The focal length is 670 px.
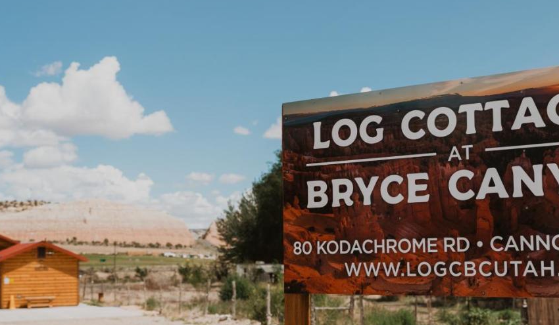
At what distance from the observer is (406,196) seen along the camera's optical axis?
4884 mm

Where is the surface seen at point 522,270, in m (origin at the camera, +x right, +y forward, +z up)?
(1.61, 4.40, -0.72)

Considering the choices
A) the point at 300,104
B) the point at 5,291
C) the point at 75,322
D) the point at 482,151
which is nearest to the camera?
the point at 482,151

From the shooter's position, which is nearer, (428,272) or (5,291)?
(428,272)

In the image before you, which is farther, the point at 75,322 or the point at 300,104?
the point at 75,322

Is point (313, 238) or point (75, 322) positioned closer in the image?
point (313, 238)

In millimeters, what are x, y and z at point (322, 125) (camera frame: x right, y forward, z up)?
(340, 5291, 290)

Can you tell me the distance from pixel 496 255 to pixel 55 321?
23.4 metres

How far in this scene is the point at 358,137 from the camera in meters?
5.13

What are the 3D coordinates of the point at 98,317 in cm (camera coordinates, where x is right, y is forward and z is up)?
(-699, 2666, -602)

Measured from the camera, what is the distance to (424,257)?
4760 millimetres

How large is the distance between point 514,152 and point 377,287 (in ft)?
4.55

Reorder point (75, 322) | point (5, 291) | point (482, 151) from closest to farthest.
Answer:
point (482, 151)
point (75, 322)
point (5, 291)

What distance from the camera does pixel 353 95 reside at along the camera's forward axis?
5.22 m

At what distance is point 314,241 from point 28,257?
28.7m

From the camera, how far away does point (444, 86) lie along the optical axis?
15.8ft

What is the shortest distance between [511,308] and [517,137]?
20.6 meters

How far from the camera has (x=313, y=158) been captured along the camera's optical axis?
528 centimetres

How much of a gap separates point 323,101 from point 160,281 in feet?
142

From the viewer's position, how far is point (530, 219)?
440 cm

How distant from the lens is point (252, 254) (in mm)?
43254

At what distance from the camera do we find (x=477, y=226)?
4.58 metres

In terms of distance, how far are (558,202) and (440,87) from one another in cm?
115
